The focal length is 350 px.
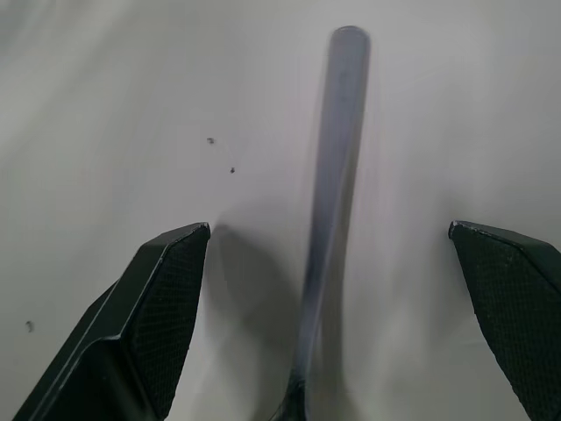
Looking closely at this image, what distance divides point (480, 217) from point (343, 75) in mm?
66

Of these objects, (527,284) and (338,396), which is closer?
(527,284)

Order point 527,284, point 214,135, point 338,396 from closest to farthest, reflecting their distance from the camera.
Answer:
1. point 527,284
2. point 338,396
3. point 214,135

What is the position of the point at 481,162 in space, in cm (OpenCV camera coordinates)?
(6.5, -1.5, 11.0)

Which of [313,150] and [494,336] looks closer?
[494,336]

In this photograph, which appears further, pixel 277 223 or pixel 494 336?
pixel 277 223

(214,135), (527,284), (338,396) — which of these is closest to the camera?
(527,284)

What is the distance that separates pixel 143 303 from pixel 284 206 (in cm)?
5.7

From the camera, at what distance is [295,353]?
0.315 ft

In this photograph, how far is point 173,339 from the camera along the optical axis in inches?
2.86

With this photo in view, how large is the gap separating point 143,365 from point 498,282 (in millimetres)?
76

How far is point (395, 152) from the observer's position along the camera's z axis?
11.3 cm

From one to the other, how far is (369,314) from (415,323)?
1.3 cm

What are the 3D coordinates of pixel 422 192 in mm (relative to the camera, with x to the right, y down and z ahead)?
(45, -5, 108)

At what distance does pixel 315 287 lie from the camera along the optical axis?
0.330 ft

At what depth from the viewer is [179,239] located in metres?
0.080

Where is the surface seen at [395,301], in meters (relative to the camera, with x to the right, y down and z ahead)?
(0.034, 0.026, 0.098)

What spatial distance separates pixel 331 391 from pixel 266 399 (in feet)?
0.058

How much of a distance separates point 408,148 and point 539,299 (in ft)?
0.199

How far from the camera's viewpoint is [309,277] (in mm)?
102

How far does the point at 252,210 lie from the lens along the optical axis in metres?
0.111

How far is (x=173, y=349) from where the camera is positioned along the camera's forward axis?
2.86 inches

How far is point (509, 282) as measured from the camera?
73 mm
